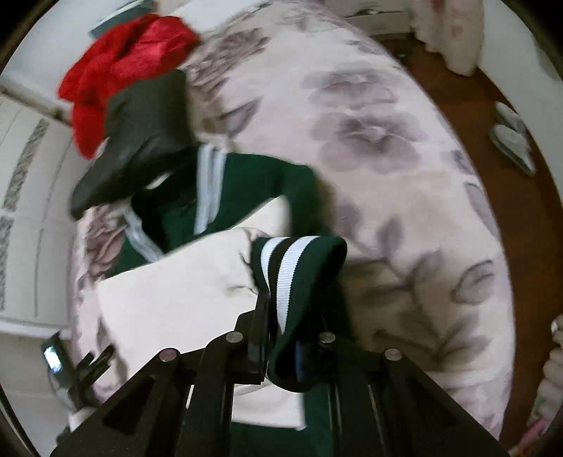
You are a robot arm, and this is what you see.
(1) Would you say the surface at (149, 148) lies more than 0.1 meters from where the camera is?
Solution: Yes.
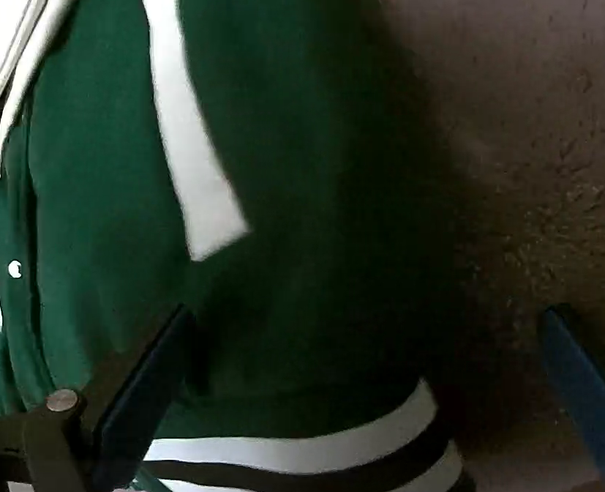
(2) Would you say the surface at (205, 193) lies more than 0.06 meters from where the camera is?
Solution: Yes.
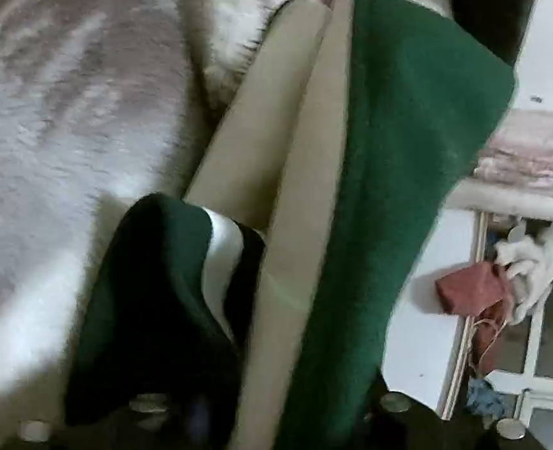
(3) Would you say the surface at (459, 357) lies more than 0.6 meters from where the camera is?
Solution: Yes.
